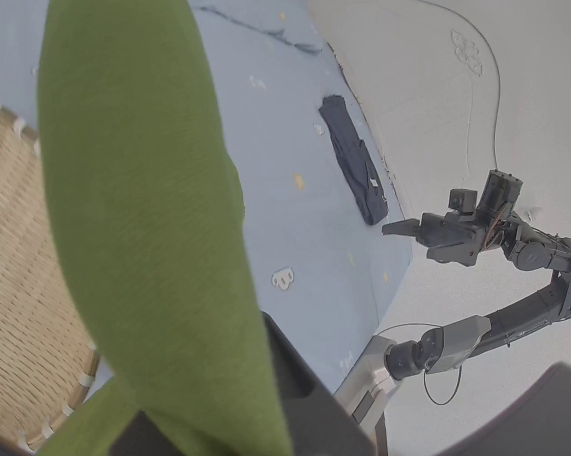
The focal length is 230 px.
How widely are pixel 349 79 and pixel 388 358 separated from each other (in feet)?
3.811

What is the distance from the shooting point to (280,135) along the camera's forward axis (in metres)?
0.465

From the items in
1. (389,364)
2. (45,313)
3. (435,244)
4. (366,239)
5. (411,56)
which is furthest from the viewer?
(411,56)

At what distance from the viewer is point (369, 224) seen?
27.13 inches

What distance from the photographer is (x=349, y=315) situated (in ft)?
1.689

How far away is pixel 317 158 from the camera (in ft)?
1.828

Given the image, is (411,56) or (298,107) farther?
(411,56)

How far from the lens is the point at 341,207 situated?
1.943 feet

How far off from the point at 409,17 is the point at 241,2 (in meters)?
0.838

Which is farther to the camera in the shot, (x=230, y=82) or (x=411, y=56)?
(x=411, y=56)

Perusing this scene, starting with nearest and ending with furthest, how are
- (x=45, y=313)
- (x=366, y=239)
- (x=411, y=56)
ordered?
(x=45, y=313) < (x=366, y=239) < (x=411, y=56)

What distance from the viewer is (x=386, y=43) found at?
2.802ft

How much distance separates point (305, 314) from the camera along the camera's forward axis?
0.408 m

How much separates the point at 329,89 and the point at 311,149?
41.5 centimetres

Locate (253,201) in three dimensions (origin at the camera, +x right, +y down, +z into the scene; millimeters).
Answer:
(-51, -42, 367)

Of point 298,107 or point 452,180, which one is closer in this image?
point 298,107

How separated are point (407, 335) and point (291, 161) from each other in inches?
45.28

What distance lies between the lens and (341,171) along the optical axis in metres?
0.646

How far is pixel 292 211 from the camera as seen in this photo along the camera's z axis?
1.433ft

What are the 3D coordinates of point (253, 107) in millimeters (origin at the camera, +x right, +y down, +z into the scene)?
(-58, -241, 420)

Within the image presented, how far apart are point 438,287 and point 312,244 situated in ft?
2.896

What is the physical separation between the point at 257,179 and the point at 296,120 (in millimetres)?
247

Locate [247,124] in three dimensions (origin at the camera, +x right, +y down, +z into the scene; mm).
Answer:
(-65, -189, 395)
